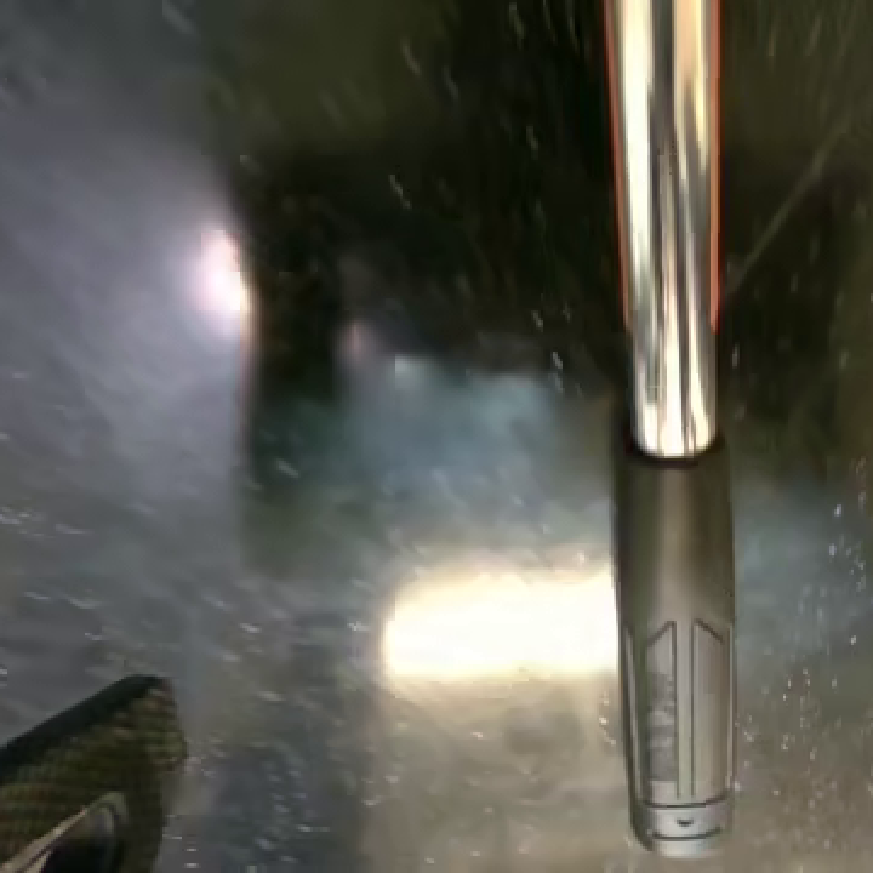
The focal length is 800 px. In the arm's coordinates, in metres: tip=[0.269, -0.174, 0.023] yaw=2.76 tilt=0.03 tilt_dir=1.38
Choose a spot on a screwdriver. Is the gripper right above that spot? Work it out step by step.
Screwdriver: at (670, 636)
Where the gripper would land: (549, 588)
Gap right in the image: about 0.016 m
Gap up in the image: about 0.001 m
Image right, in the arm's axes = (cos(yaw), sin(yaw)) = (cos(2.76), sin(2.76)) = (-0.928, 0.372)
Image up, in the arm's axes = (-sin(yaw), cos(yaw)) = (-0.372, -0.928)
Move = gap right * image right + gap up * image up = 0.016 * (-0.928, 0.372) + 0.001 * (-0.372, -0.928) = (-0.015, 0.005) m
Goal = tip + move = (0.269, -0.174) + (-0.015, 0.005) = (0.254, -0.169) m
Length of the move = sqrt((-0.015)^2 + 0.005^2) = 0.016 m
Lined up (within 0.02 m)? 0.016 < 0.02, so yes
